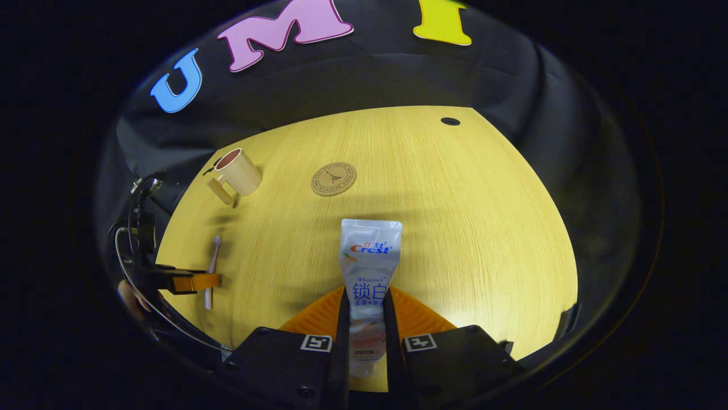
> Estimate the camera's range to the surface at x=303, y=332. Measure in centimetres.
~7.4 centimetres
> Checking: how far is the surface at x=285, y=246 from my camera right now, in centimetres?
~27.2 centimetres
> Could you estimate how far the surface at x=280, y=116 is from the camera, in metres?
~0.514 metres
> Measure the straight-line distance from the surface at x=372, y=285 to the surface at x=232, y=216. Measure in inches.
~14.7 inches
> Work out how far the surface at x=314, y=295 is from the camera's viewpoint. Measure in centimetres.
~21.6 centimetres
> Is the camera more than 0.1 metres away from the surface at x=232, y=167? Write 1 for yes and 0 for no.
1
